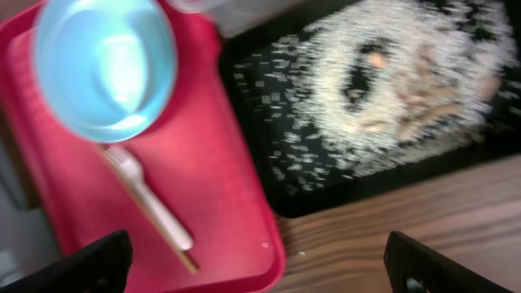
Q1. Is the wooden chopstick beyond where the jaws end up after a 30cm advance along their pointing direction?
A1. nope

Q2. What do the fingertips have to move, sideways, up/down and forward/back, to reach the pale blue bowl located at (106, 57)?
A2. That's 18cm to the left, 4cm up and 26cm forward.

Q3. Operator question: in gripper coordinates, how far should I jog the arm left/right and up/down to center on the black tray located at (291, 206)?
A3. To line the gripper up with the black tray located at (291, 206) in its own frame, it should move 4cm to the right and 11cm down.

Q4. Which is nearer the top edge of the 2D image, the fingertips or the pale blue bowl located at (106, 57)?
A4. The pale blue bowl located at (106, 57) is closer to the top edge than the fingertips.

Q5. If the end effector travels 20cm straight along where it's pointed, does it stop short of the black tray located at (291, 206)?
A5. nope

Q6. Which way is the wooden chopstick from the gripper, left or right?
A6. Should be left.

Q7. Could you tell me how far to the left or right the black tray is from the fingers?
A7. Roughly 4cm to the right.

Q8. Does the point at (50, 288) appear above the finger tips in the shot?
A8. Nope.

